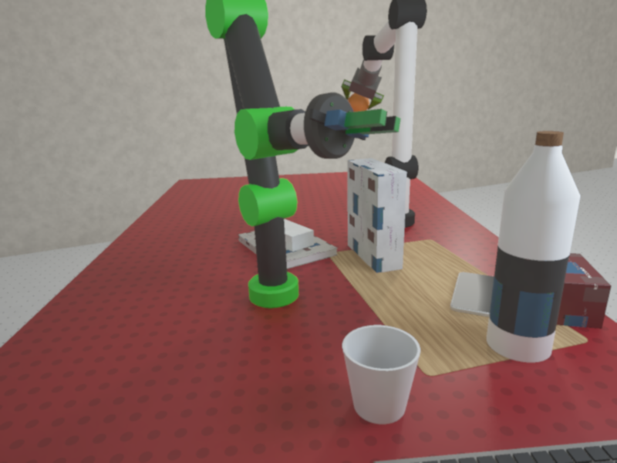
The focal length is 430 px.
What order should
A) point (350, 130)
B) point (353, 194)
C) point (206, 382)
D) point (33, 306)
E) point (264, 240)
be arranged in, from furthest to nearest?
1. point (33, 306)
2. point (353, 194)
3. point (264, 240)
4. point (206, 382)
5. point (350, 130)

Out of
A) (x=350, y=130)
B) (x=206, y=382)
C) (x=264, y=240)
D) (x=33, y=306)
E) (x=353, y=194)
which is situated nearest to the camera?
(x=350, y=130)

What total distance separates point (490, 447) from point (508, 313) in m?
0.19

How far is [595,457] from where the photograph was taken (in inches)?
16.83

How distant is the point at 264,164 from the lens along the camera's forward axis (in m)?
0.71

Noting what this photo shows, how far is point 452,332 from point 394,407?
0.23 metres

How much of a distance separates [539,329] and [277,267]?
0.42 metres

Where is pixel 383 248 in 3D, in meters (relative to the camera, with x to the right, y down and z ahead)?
(0.154, 0.034, 0.871)

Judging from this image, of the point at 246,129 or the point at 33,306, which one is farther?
the point at 33,306

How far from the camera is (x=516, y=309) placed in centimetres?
58.0

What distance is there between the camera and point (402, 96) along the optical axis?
1.05m

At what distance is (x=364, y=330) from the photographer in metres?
0.54

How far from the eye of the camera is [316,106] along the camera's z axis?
20.06 inches

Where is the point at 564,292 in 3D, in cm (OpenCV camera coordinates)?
(39.8, 9.5, 66.1)

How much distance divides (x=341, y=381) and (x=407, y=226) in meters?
0.65

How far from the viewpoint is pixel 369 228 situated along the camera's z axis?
2.937 feet

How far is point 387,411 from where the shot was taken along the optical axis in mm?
491

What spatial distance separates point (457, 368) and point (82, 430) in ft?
1.59

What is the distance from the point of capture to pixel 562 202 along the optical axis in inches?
20.45

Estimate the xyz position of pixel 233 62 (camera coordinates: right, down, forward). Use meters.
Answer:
(-0.115, -0.258, 0.652)

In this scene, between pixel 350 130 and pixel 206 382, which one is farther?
pixel 206 382

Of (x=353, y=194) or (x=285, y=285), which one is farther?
(x=353, y=194)

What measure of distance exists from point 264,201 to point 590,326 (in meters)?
0.55
